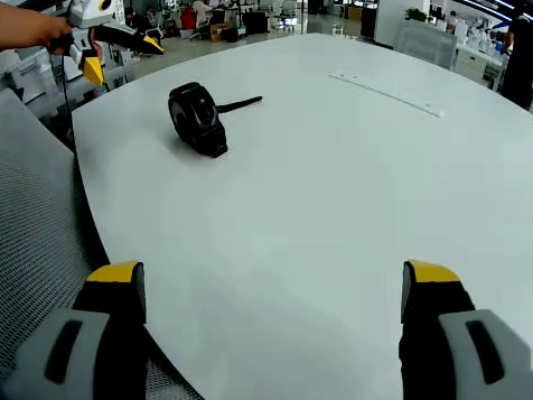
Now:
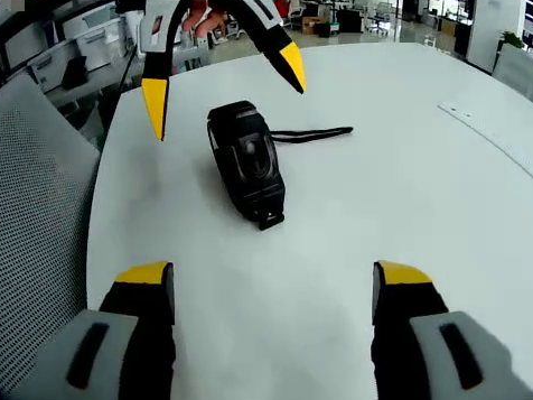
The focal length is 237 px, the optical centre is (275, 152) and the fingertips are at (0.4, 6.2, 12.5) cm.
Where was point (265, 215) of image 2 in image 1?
[216, 147]
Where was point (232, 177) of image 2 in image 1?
[190, 128]
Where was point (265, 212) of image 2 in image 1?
[216, 145]
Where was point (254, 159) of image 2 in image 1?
[206, 108]
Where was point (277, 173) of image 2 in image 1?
[218, 121]
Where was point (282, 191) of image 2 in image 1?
[223, 131]
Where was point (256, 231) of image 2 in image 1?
[211, 159]
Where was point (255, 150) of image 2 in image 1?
[206, 103]
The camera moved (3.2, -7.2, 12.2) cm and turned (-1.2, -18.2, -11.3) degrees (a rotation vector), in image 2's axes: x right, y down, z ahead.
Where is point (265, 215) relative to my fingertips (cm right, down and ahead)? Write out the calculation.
In image 1: (216, 147)
Lens distortion: small
With the camera's turn undone = (216, 147) rotated by (1.2, 18.2, 11.3) degrees = (295, 138)
Shift in y = 138 - 215 = -77 px
Pixels from centre = 138 - 152 = -14 px
Depth = (focal length · move down - pixels from centre · move ahead) / shift = (237 · (-7.2) - (-14) · 12.2) / (-77) = (-1706.4 - (-170.8)) / (-77) = -1535.6 / (-77) = 19.9 cm
Right of the camera = (x - centre x) · depth / focal length = (265 - 275) · 19.9 / 237 = -0.8 cm
Down from the camera = (y - centre y) · depth / focal length = (215 - 152) · 19.9 / 237 = 5.3 cm
From the fingertips = (right, down, depth) - fingertips = (-0.8, 5.3, 19.9) - (0.4, 6.2, 12.5) = (-1.2, -0.9, 7.4) cm
If I closed now, would that point be between the fingertips? no
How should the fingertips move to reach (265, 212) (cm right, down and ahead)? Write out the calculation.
In image 1: (216, 145)
Lens distortion: small
With the camera's turn undone = (216, 145) rotated by (1.2, 18.2, 11.3) degrees = (295, 136)
Shift in y = 136 - 212 = -76 px
Pixels from centre = 136 - 152 = -16 px
Depth = (focal length · move down - pixels from centre · move ahead) / shift = (237 · (-7.2) - (-16) · 12.2) / (-76) = (-1706.4 - (-195.2)) / (-76) = -1511.2 / (-76) = 19.9 cm
Right of the camera = (x - centre x) · depth / focal length = (265 - 275) · 19.9 / 237 = -0.8 cm
Down from the camera = (y - centre y) · depth / focal length = (212 - 152) · 19.9 / 237 = 5.0 cm
From the fingertips = (right, down, depth) - fingertips = (-0.8, 5.0, 19.9) - (0.4, 6.2, 12.5) = (-1.2, -1.2, 7.4) cm
If I closed now, would that point be between the fingertips? no
